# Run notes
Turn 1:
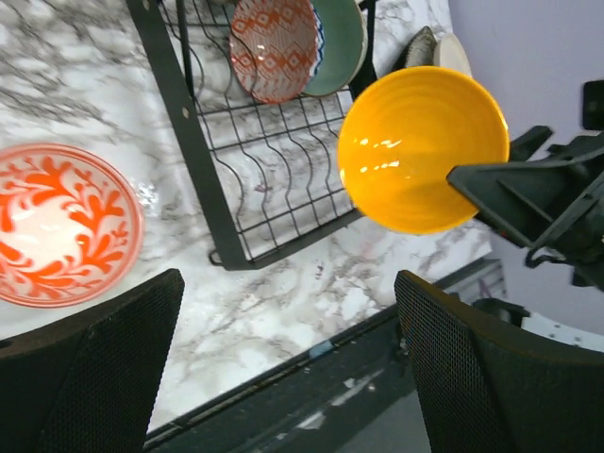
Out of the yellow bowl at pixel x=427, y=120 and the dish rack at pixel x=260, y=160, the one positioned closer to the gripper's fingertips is the yellow bowl.
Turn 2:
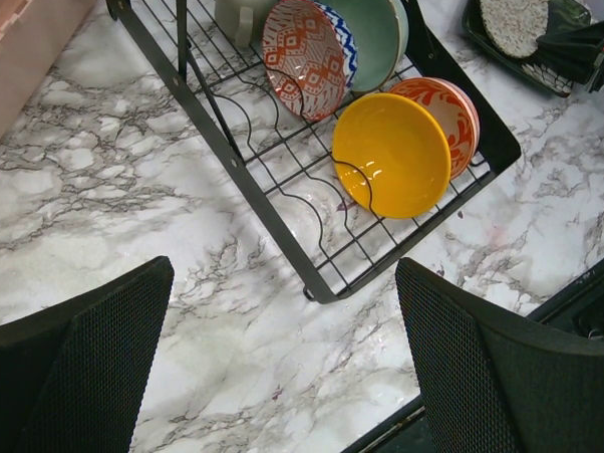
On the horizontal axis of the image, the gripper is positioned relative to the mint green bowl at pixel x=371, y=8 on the left.
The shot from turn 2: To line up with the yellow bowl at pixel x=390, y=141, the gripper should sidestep right.
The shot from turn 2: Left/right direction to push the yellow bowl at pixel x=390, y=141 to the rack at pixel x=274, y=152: left.
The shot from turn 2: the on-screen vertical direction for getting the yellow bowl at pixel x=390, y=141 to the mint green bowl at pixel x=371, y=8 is up
